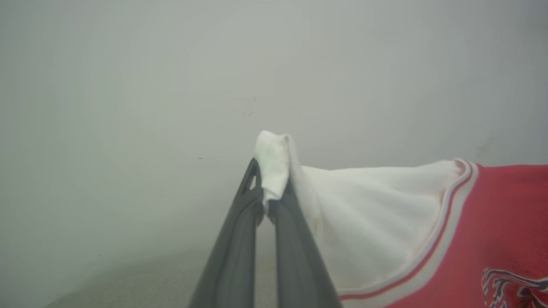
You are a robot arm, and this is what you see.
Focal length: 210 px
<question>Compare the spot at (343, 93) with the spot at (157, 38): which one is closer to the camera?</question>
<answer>The spot at (157, 38).</answer>
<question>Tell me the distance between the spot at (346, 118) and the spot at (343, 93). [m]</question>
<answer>0.058m.</answer>
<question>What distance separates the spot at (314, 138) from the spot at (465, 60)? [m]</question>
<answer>0.400m.</answer>
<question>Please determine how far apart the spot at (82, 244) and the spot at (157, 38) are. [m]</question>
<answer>0.444m.</answer>
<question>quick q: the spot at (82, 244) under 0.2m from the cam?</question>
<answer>No.</answer>
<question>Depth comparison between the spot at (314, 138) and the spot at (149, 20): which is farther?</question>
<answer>The spot at (314, 138).</answer>
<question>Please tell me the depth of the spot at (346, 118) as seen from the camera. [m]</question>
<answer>0.483m.</answer>
